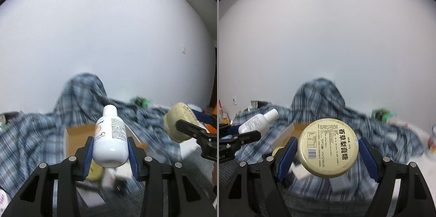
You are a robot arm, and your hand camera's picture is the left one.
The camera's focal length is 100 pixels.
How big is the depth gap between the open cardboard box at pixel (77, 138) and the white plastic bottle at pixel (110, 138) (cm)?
Roughly 29.2 centimetres.
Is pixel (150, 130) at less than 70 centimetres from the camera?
Yep.
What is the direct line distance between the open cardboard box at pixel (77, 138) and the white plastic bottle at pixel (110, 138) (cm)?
Roughly 33.2 centimetres.
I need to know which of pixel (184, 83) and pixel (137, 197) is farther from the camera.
Pixel (184, 83).
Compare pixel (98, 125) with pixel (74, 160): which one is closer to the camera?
Pixel (74, 160).
